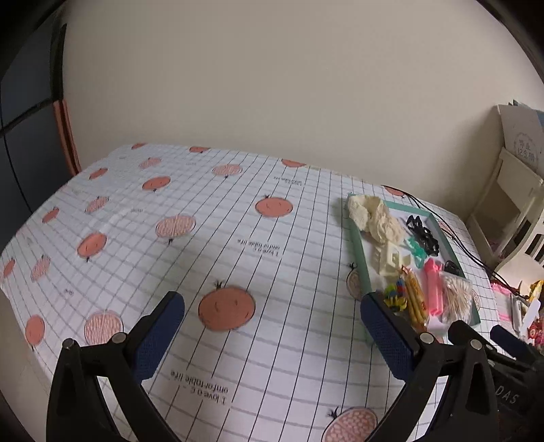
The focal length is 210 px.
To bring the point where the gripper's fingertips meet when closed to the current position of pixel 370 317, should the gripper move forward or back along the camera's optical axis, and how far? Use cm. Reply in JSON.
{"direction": "back", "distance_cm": 3.6}

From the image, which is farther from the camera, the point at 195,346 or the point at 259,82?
the point at 259,82

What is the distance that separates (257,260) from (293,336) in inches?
4.74

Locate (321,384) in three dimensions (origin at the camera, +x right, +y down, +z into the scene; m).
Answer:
(0.054, 0.163, 0.179)

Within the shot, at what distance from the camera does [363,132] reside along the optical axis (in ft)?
1.534

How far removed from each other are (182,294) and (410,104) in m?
0.641

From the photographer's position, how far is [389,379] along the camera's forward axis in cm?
17.6

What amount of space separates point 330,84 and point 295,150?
0.699ft

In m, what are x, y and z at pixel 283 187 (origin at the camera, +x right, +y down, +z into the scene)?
(0.028, -0.101, 0.447)

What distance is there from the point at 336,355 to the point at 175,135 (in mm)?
743

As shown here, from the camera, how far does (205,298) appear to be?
248 millimetres

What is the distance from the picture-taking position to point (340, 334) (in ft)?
0.737

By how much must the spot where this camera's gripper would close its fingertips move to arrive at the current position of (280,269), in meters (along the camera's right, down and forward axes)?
(0.013, 0.015, 0.160)

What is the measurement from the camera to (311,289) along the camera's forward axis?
0.887 feet

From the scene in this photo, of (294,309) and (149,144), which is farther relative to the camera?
(149,144)

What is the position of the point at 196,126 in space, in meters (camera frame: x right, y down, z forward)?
(-0.238, -0.342, 0.573)

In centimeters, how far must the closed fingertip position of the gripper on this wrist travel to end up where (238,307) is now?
13.2

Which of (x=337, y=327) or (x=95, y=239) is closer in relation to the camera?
(x=337, y=327)

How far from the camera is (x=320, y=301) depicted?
0.257 metres

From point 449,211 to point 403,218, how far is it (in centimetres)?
32.1

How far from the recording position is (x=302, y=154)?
0.550 metres

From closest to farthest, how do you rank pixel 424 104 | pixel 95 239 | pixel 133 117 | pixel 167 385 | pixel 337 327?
pixel 167 385 < pixel 337 327 < pixel 95 239 < pixel 424 104 < pixel 133 117

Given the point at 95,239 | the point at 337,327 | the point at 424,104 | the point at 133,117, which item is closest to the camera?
the point at 337,327

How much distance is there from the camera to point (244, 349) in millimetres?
206

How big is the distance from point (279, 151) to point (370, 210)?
33.2 cm

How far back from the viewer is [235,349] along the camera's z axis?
20.5cm

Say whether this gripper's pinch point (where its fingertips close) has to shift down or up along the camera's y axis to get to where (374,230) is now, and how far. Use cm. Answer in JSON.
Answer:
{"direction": "up", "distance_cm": 4.1}
